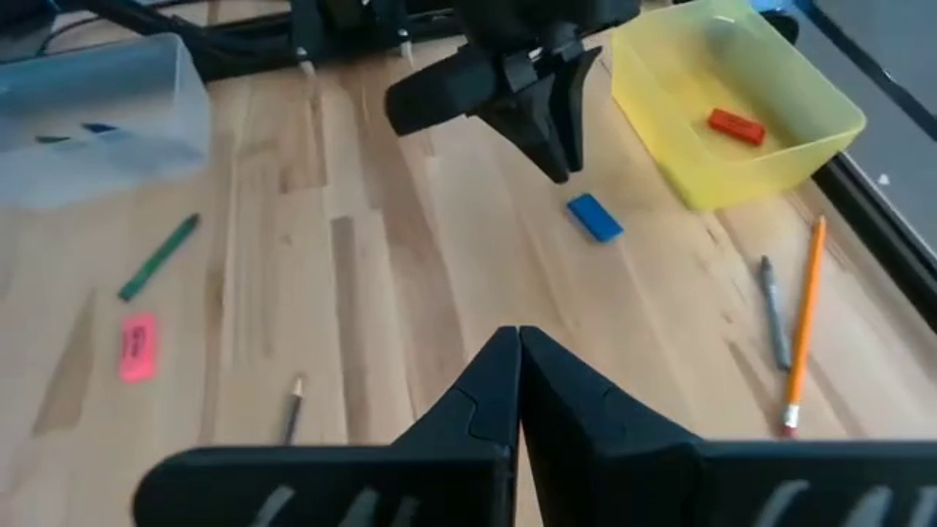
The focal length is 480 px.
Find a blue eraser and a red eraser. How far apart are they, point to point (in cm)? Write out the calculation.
Blue eraser: at (587, 210), depth: about 39.3 cm
Red eraser: at (734, 125), depth: about 42.8 cm
Difference in the image plane: about 16.3 cm
Depth difference = 42.8 - 39.3 = 3.5 cm
Distance = sqrt(difference in the image plane^2 + depth difference^2) = sqrt(16.3^2 + 3.5^2) = 16.7 cm
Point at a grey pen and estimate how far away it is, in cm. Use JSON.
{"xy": [769, 286], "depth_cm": 35.2}
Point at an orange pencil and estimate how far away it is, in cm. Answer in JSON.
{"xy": [801, 338], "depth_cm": 32.9}
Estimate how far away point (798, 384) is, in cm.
31.3
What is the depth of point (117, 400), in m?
0.332
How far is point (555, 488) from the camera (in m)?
0.074
